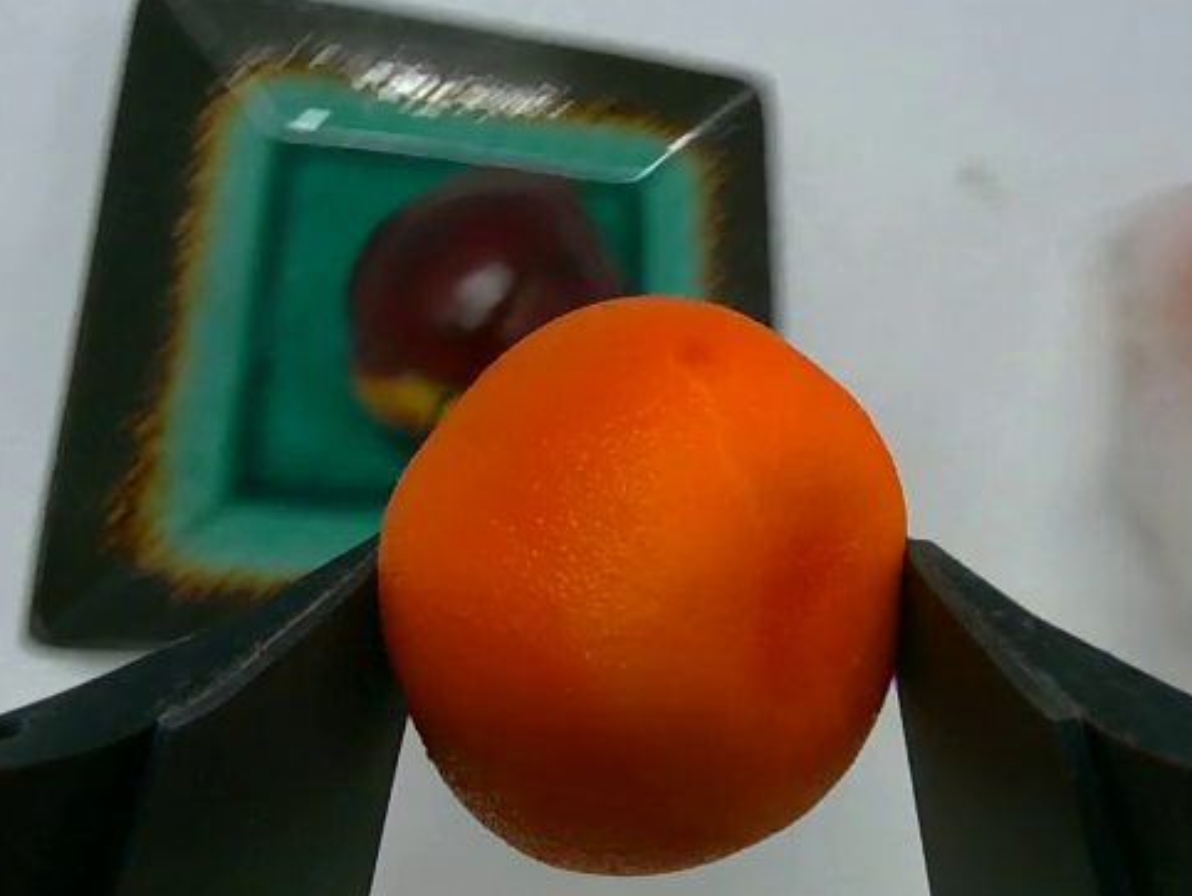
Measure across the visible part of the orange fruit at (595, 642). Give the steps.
Physical size ~ 7.1 cm
Opposite edges: (451, 787), (846, 391)
Size in pixels = sqrt((846 - 451)**2 + (787 - 391)**2) = 559 px
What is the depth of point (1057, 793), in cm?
7.9
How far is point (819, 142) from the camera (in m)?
0.37
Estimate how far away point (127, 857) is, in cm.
6.9
